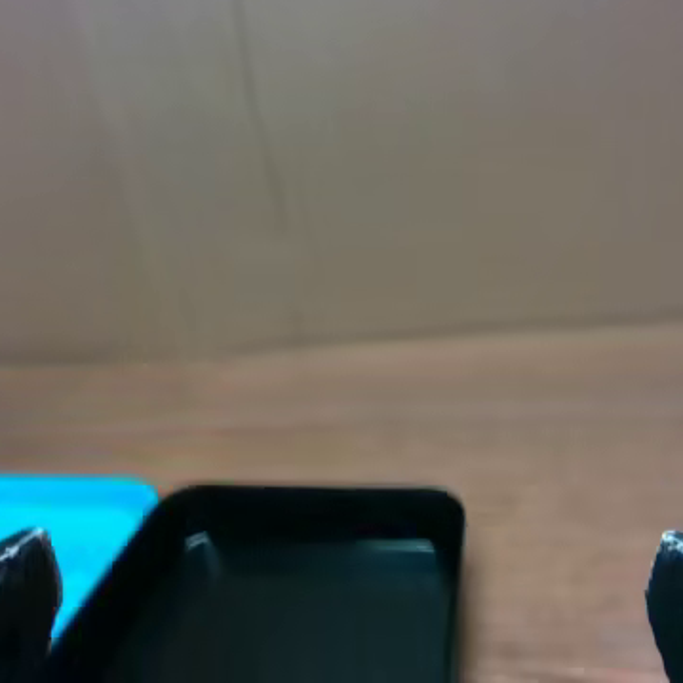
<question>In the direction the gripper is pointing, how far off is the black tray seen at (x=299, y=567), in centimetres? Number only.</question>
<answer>20.2</answer>
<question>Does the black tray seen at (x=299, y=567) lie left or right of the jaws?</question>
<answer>left</answer>
